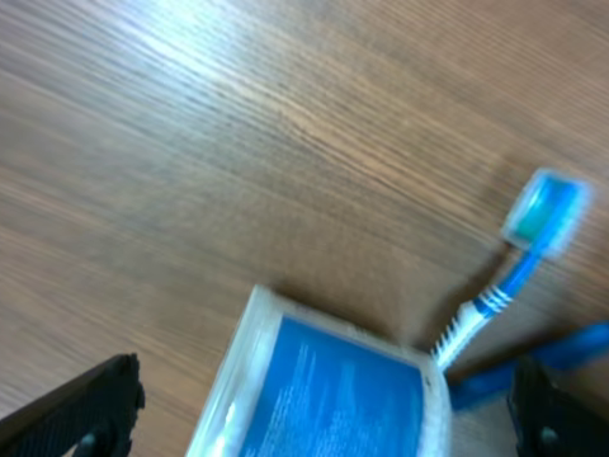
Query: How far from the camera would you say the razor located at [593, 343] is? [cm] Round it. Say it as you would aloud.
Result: Nineteen centimetres.
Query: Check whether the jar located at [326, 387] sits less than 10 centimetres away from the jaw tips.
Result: Yes.
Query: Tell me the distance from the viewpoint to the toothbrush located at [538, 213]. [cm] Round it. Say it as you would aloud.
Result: Eighteen centimetres.
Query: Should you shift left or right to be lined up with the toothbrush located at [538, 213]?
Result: Right.
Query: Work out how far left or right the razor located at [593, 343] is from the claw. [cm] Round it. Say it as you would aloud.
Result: Right: thirteen centimetres.
